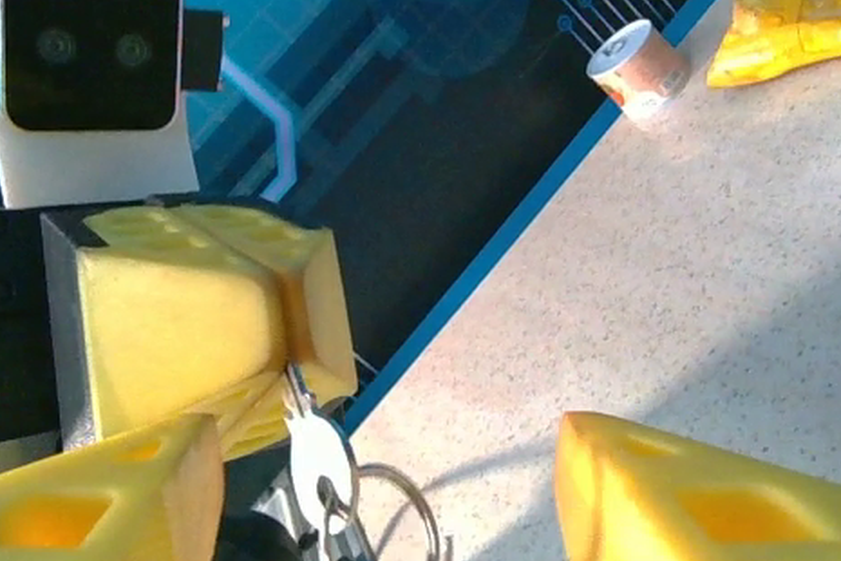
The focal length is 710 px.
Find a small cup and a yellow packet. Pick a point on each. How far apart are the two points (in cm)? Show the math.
Small cup: at (635, 71), depth ~ 66.6 cm
Yellow packet: at (811, 17), depth ~ 52.1 cm
Gap across the image ~ 8.1 cm
Depth gap = 66.6 - 52.1 = 14.5 cm
Straight-line distance = sqrt(gap across the image**2 + depth gap**2) = sqrt(8.1**2 + 14.5**2) = 16.6 cm
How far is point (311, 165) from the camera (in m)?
0.74
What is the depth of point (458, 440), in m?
0.55
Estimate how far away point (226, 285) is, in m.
0.11
